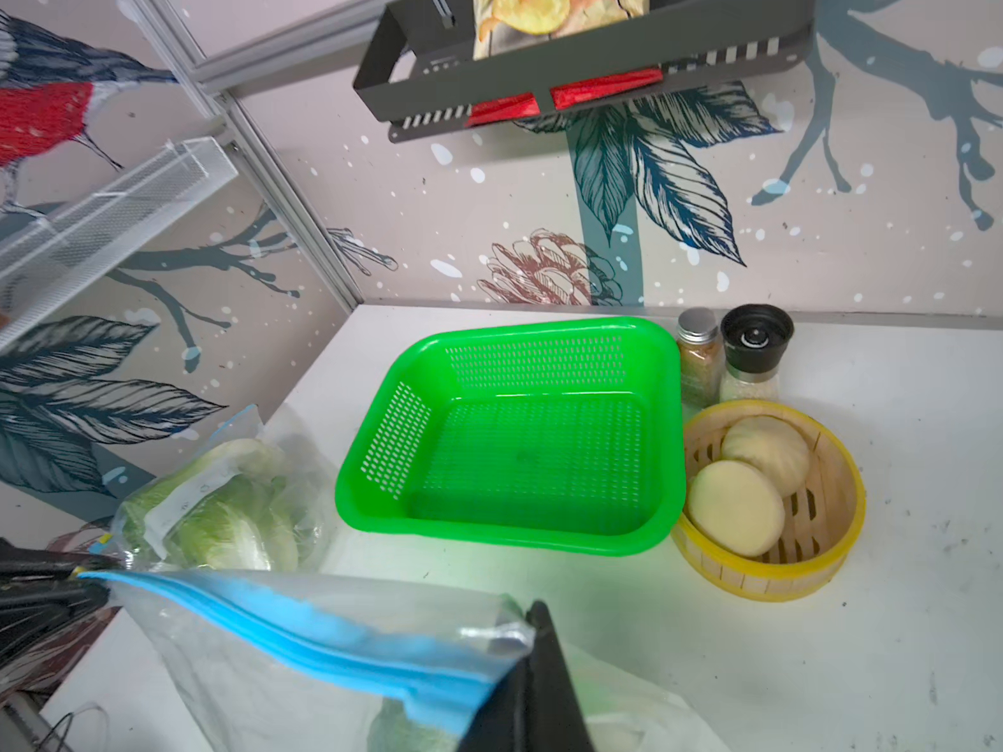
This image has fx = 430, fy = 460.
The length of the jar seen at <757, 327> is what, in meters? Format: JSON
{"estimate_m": 0.090}
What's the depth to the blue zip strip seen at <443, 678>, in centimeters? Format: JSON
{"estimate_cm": 7.2}
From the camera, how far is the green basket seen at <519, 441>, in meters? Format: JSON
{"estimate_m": 0.570}
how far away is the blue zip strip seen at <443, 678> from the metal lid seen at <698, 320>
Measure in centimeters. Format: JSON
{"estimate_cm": 45.1}
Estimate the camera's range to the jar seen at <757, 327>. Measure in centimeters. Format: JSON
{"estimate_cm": 42.3}
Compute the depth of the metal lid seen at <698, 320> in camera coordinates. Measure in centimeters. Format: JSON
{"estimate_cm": 46.0}
